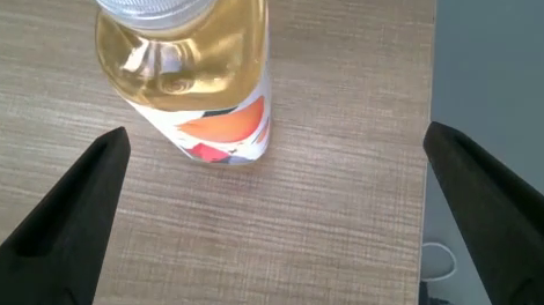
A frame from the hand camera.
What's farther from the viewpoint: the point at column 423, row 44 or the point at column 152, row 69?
point at column 423, row 44
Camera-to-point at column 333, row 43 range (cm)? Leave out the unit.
29.1
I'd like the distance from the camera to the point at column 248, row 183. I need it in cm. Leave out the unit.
26.1
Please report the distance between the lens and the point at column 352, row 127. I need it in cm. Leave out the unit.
27.2
